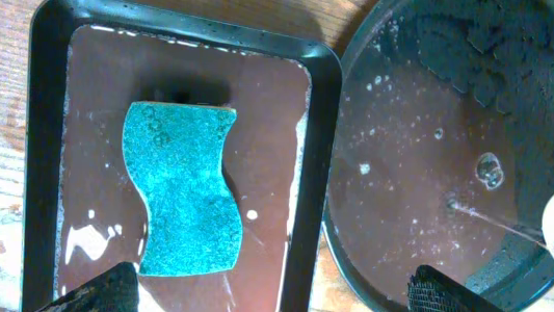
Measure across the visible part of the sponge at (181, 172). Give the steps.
Actual size ≈ 11.5 cm
Edge pixels: (178, 104), (186, 276)
Size in pixels = sqrt((186 - 178)^2 + (276 - 104)^2) = 172 px
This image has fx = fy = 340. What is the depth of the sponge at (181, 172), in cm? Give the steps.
Distance from the camera = focal length * actual size / size in pixels = 340 * 11.5 / 172 = 22.7 cm
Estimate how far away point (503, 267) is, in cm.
36.2
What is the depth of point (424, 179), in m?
0.313
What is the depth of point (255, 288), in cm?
28.1
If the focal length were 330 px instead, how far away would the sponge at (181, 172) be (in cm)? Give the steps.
Distance from the camera = focal length * actual size / size in pixels = 330 * 11.5 / 172 = 22.1 cm
